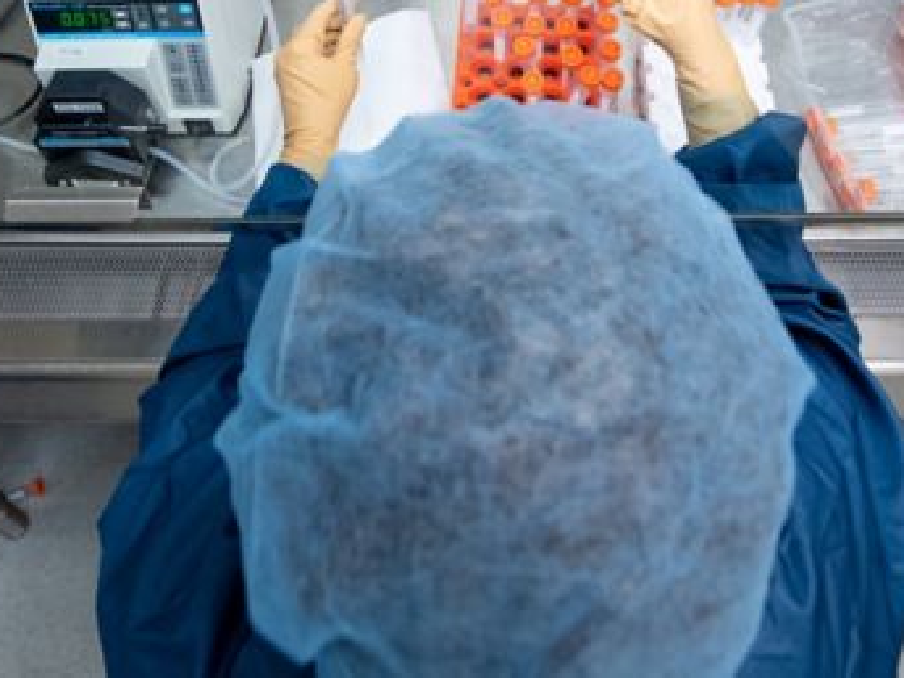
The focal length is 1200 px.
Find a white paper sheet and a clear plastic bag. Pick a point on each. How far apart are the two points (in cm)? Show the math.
White paper sheet: at (379, 93), depth ≈ 115.8 cm
Clear plastic bag: at (884, 109), depth ≈ 121.0 cm
Offset in the image plane ≈ 50.2 cm
Depth offset = 121.0 − 115.8 = 5.2 cm
Distance = √(offset in the image plane² + depth offset²) = √(50.2² + 5.2²) = 50.5 cm
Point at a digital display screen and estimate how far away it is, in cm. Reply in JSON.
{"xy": [116, 19], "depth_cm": 105.5}
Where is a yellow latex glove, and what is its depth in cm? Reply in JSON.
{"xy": [674, 19], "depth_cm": 108.8}
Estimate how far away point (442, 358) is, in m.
0.64
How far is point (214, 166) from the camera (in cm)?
115.0
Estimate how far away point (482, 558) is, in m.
0.63
